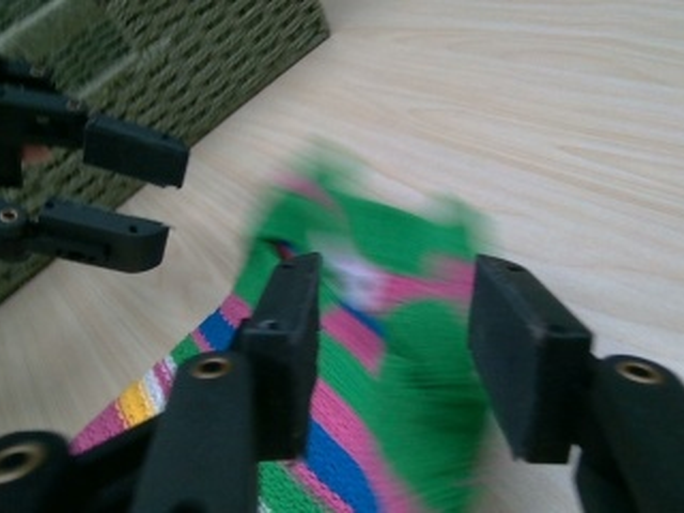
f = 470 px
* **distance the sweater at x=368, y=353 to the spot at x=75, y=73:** 261 millimeters
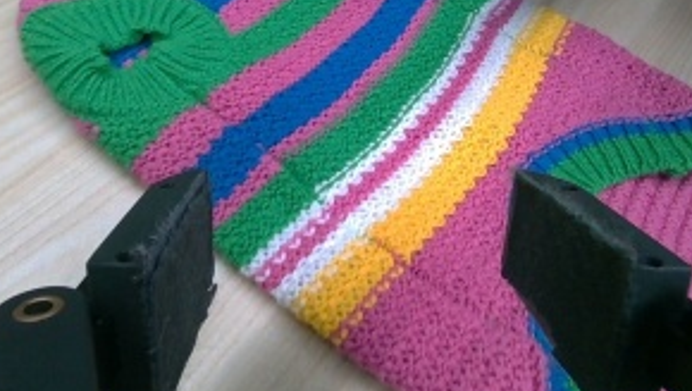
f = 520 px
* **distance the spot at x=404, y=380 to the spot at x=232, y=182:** 72 millimeters
